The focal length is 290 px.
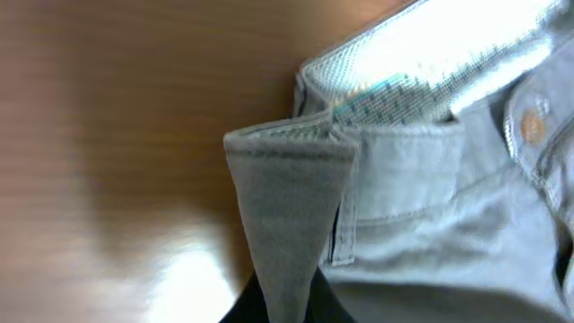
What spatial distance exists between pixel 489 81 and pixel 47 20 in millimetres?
197

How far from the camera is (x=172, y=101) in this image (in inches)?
4.02

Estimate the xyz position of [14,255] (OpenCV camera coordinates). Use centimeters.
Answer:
(-8.7, 3.0, 9.2)

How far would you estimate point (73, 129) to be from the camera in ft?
0.30

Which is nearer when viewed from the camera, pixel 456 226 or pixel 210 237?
pixel 210 237

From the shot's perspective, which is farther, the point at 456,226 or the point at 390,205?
the point at 456,226

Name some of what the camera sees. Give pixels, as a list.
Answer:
- button [534,126]

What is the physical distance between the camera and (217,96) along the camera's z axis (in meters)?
0.11

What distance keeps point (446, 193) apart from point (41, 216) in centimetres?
18.1

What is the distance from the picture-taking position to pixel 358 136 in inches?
5.28

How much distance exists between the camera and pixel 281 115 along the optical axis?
117 mm

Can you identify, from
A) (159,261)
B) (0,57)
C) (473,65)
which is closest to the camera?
(0,57)

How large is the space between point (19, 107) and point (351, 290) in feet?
0.49

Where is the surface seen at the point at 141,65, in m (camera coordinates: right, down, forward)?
(-0.050, -0.032, 0.097)

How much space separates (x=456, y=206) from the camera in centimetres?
16.6

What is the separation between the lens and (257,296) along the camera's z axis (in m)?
0.06

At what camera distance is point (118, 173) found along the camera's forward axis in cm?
9.9

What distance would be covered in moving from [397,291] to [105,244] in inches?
5.57
